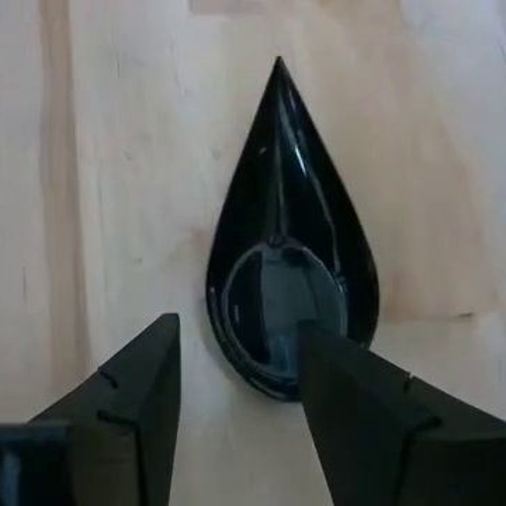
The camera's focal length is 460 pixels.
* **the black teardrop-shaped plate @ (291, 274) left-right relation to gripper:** right
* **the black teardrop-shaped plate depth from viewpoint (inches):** 5
